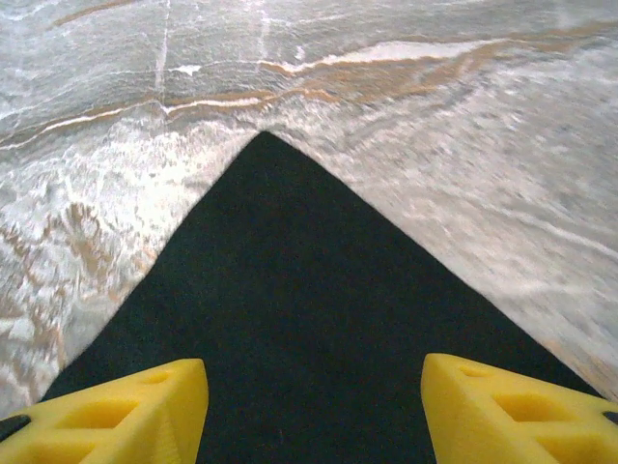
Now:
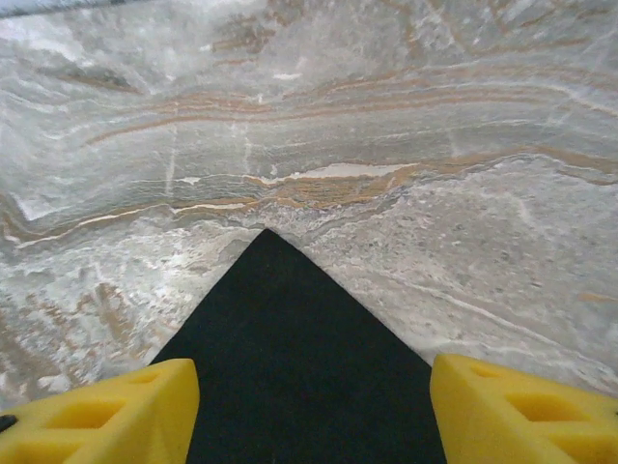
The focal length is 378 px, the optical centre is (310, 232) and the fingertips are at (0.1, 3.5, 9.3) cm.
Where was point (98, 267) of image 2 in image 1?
[68, 183]
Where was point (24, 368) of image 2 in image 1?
out of view
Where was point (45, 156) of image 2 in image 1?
[4, 42]
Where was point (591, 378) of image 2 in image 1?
out of view
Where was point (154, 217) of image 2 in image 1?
[140, 118]
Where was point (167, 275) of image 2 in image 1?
[156, 193]
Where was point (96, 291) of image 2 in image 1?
[66, 214]
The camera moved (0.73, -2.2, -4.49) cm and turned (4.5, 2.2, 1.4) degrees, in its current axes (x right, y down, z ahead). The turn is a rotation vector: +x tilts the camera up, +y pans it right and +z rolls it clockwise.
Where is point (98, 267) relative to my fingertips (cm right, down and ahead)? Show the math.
In image 1: (68, 183)
Lens distortion: small
With the camera's turn undone = (68, 183) rotated by (-4.5, -2.2, -1.4) degrees = (48, 218)
Shift in x = 48 − 98 = -50 px
Pixels from centre = 48 − 310 = -262 px
Depth = (focal length × move right − pixels from centre × move ahead) ÷ shift = (378 × 0.73 − (-262) × (-4.49)) ÷ (-50) = (275.94 − 1176.38) ÷ (-50) = -900.44 ÷ (-50) = 18.0 cm
Right of the camera = (x − centre x) × depth ÷ focal length = (98 − 310) × 18.0 ÷ 378 = -10.1 cm
Down from the camera = (y − centre y) × depth ÷ focal length = (267 − 232) × 18.0 ÷ 378 = 1.7 cm
From the fingertips = (right, down, depth) − fingertips = (-10.1, 1.7, 18.0) − (0.1, 3.5, 9.3) = (-10.2, -1.8, 8.7) cm
Would the fingertips close on that exact spot? no
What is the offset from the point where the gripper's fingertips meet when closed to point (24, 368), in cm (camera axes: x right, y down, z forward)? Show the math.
In image 1: out of view, so can't triangulate
Estimated depth ≈ 17.8 cm
Right of the camera ≈ -13.6 cm
Down from the camera ≈ 6.5 cm
From the fingertips = (right, down, depth) − fingertips = (-13.6, 6.5, 17.8) − (0.1, 3.5, 9.3) = (-13.7, 3.0, 8.5) cm
Would the fingertips close on that exact spot? no
